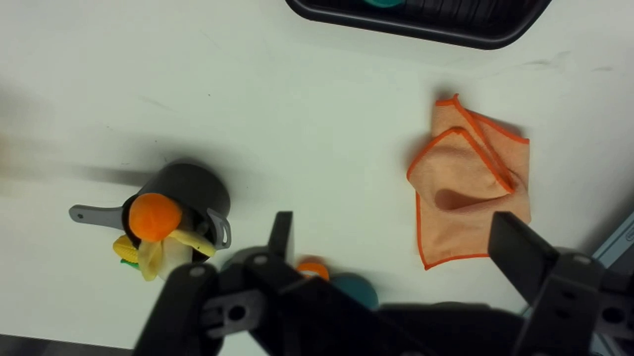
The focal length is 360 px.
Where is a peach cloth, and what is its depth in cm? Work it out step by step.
Location: (467, 172)
Edge pixels: (414, 186), (528, 168)
Apparent size = sqrt((528 - 414)**2 + (186 - 168)**2) = 115 px
Physical size ~ 14.6 cm
Distance from the camera = focal length * physical size / apparent size = 360 * 14.6 / 115 = 45.7 cm
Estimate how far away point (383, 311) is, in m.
0.09
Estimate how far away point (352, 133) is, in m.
0.45
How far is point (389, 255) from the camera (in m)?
0.56
